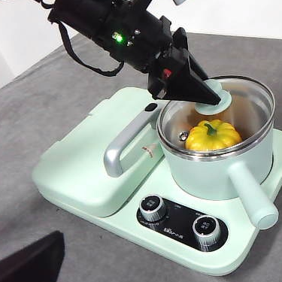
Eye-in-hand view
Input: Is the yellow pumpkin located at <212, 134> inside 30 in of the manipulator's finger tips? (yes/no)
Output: Yes
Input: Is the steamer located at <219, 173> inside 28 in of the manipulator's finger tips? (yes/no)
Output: Yes
